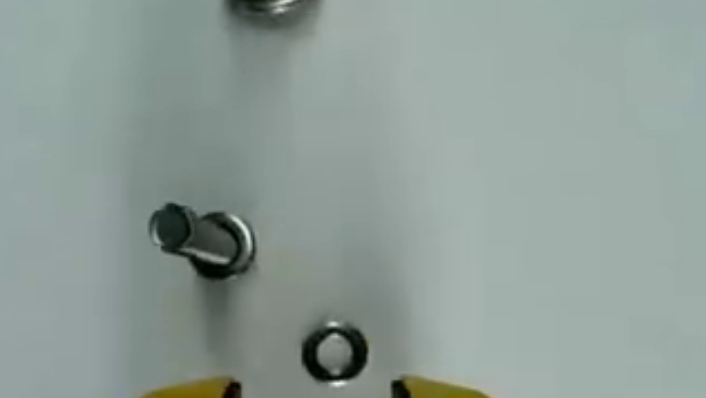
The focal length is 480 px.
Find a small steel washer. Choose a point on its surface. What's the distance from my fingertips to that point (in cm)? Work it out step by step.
Where the fingertips would meet: pixel (335, 369), depth ~ 12.8 cm
Small steel washer: pixel (329, 329), depth ~ 13.6 cm
Ahead = object depth - fingertip depth = 13.6 - 12.8 = 0.8 cm
Right of the fingertips ~ -0.1 cm
Down from the fingertips ~ -0.9 cm
Straight-line distance = sqrt(ahead**2 + right**2 + down**2) = sqrt(0.8**2 + (-0.1)**2 + (-0.9)**2) = 1.2 cm
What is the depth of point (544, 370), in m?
0.130
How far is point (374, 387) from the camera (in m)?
0.132
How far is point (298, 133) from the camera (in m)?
0.151
